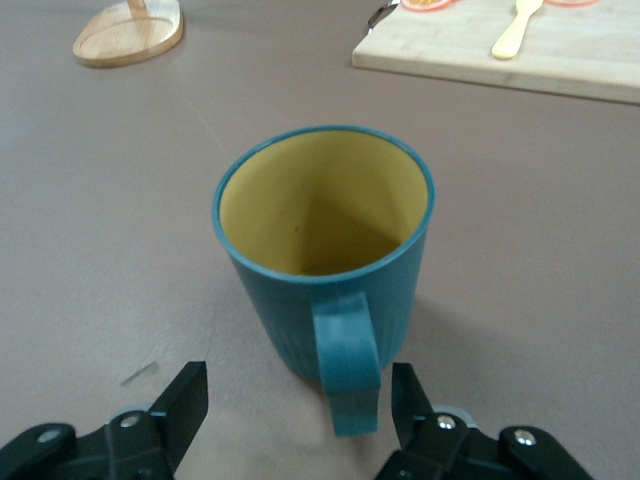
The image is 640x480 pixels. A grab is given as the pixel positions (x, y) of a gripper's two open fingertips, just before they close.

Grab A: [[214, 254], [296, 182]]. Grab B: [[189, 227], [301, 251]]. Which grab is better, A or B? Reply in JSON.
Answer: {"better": "B", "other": "finger_hits_object"}

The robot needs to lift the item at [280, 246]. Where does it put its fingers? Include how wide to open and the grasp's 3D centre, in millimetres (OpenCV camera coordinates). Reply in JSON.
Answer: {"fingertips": [[216, 261], [436, 281]], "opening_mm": 90, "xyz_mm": [-1, 11, 156]}

